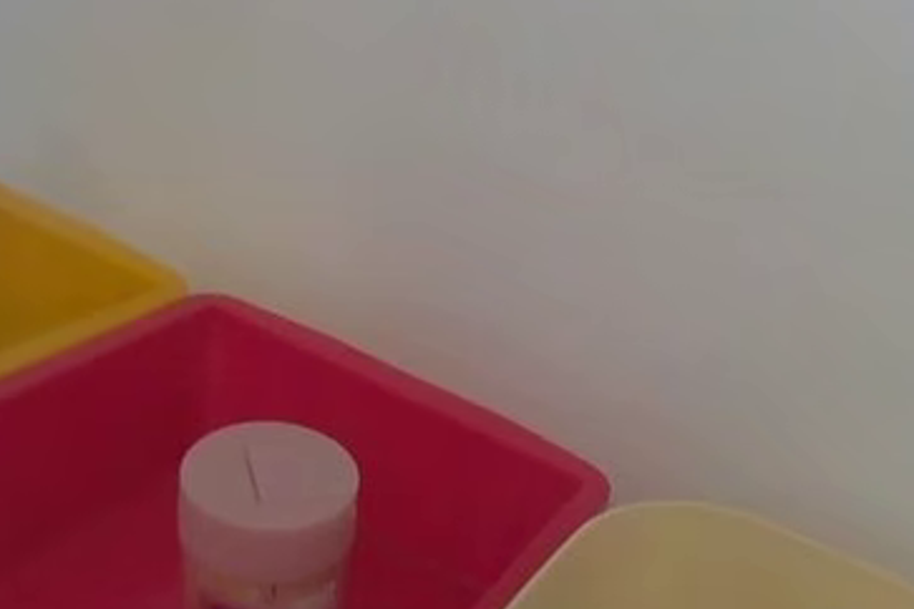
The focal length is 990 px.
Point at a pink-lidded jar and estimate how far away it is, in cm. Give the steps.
Pixel: (268, 489)
Endpoints: (187, 567), (343, 567)
Size in the image = 343 - 187 = 156 px
Actual size ≈ 4.2 cm
Depth = focal length * actual size / size in the image = 990 * 4.2 / 156 = 26.7 cm
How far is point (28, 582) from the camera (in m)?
0.32
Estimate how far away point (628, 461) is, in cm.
41.1
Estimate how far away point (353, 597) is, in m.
0.35
